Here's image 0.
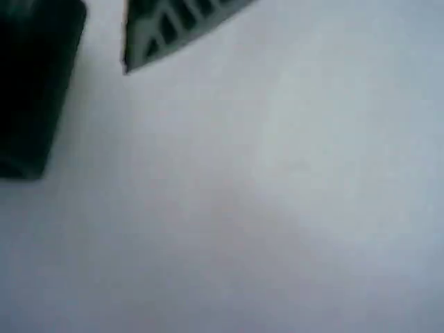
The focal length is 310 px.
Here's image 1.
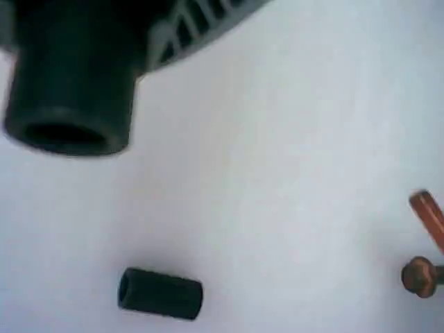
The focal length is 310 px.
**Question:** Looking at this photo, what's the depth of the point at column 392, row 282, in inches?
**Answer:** Roughly 10.0 inches from the viewpoint.

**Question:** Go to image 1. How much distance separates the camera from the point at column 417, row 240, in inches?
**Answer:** Around 10.2 inches.

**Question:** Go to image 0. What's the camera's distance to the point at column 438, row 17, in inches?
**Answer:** Maybe 5.6 inches.

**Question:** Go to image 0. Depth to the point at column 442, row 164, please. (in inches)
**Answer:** Approximately 6.1 inches.

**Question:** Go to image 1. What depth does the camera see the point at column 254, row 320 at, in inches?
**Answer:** About 10.6 inches.

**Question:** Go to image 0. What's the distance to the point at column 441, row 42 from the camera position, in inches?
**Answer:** The point at column 441, row 42 sits about 5.7 inches away.

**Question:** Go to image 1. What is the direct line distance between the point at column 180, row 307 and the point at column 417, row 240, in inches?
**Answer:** Approximately 8.0 inches.

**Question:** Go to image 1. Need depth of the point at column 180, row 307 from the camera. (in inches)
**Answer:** Approximately 10.4 inches.

